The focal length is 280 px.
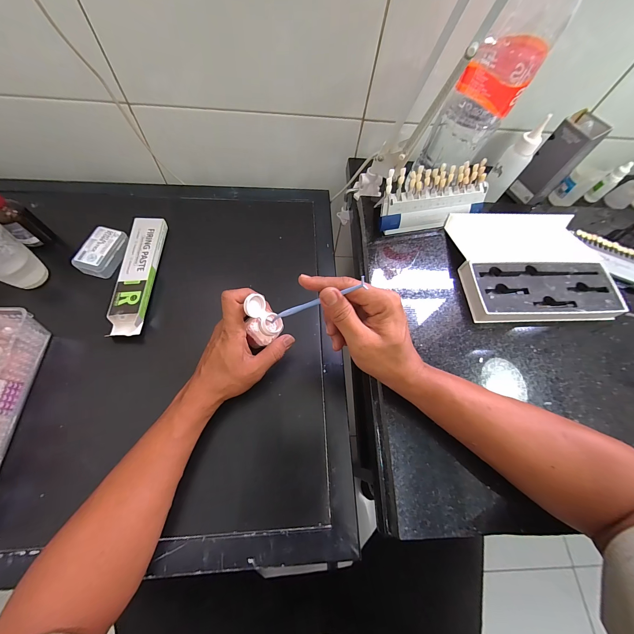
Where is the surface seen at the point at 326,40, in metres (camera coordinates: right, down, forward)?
(0.027, -0.750, 0.756)

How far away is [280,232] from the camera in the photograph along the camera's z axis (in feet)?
1.69

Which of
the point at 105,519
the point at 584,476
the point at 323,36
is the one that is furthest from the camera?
the point at 323,36

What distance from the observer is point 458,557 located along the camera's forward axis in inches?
17.64

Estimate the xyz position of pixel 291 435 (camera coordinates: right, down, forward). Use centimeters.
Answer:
(-3.5, 16.0, 37.5)

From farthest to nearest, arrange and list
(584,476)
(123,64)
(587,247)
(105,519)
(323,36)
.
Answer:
1. (323,36)
2. (123,64)
3. (587,247)
4. (105,519)
5. (584,476)

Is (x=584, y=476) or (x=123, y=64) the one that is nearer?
(x=584, y=476)

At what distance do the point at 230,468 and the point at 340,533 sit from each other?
154mm

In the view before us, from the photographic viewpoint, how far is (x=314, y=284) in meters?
0.28

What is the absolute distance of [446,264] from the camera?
0.42m

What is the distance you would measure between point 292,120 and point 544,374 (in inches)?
24.56

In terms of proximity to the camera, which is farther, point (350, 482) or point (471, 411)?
point (350, 482)

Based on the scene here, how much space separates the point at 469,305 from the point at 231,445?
1.239 feet

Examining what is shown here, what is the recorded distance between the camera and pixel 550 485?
25.8 cm

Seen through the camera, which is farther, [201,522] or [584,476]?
[201,522]

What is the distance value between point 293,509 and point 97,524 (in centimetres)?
19.9

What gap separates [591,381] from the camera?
35.6 cm

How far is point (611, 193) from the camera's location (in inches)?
20.59

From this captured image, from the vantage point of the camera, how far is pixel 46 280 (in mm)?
438

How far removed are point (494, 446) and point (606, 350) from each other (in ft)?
0.83

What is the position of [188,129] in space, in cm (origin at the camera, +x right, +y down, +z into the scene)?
(-27.1, -39.6, 58.8)

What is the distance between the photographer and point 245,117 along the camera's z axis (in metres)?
0.58

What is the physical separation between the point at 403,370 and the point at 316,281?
128mm
